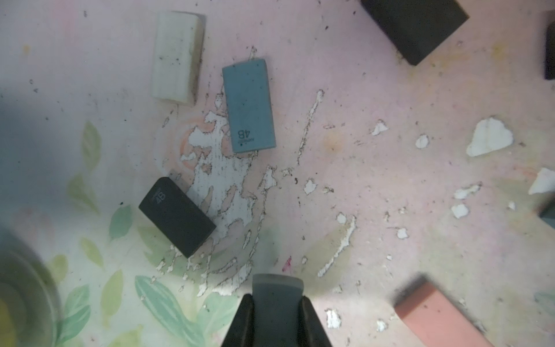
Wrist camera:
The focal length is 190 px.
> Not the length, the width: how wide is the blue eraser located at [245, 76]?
24 millimeters wide.
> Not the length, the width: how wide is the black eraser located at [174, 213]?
25 millimeters wide.
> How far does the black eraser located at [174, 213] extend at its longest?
Roughly 44 millimeters at its longest.
